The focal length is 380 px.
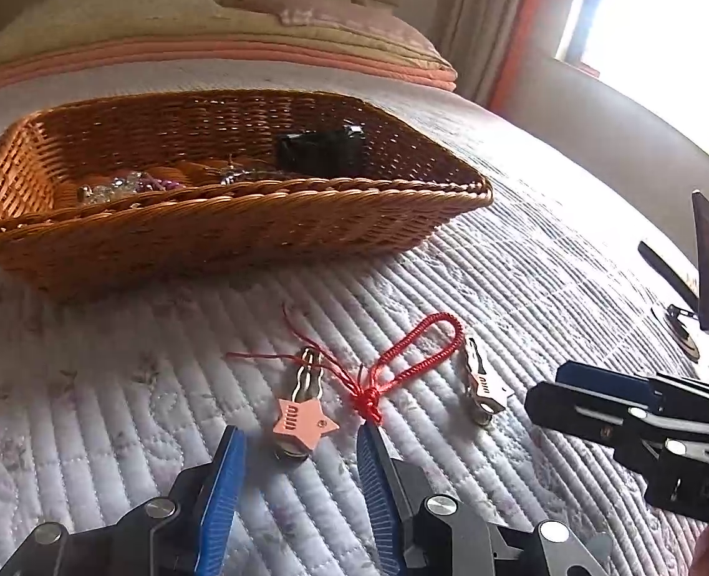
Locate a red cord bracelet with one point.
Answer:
(419, 352)

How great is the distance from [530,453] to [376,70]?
1341mm

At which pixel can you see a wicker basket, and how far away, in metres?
(204, 227), 0.142 metres

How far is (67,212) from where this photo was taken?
102 millimetres

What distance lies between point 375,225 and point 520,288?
0.419ft

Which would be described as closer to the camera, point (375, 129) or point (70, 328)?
point (70, 328)

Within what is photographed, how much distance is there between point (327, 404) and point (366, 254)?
0.116 meters

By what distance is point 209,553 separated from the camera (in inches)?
2.45

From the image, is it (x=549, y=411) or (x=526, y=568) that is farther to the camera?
(x=549, y=411)

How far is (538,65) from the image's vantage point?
1605 mm

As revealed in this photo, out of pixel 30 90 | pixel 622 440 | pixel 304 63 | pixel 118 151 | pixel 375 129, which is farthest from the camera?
pixel 304 63

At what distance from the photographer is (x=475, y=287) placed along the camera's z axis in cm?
25.0

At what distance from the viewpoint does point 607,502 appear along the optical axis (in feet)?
0.468

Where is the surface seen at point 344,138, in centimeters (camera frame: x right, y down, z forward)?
(-0.4, -9.8, 23.8)

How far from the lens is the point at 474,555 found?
2.30 inches

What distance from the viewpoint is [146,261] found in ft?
0.484

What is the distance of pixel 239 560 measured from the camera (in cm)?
9.2

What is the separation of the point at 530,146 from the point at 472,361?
3.060 ft

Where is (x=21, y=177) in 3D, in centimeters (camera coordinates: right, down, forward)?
(-18.0, -7.1, 14.8)
